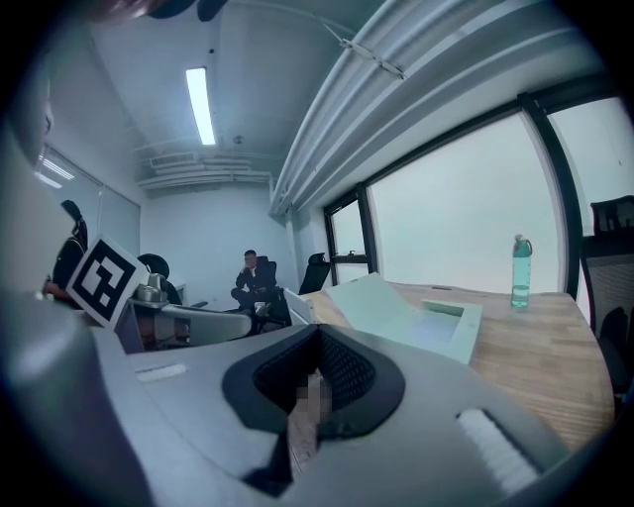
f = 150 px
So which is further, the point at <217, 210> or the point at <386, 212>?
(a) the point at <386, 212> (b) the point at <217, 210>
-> (b)
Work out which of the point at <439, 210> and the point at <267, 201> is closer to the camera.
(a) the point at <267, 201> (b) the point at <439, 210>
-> (b)
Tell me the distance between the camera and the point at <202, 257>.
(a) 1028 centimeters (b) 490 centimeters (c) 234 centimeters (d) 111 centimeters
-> (c)
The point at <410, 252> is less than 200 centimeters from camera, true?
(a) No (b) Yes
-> (b)
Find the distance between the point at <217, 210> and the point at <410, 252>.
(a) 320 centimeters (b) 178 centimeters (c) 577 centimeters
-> (a)
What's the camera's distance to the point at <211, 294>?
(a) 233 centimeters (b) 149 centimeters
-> (a)
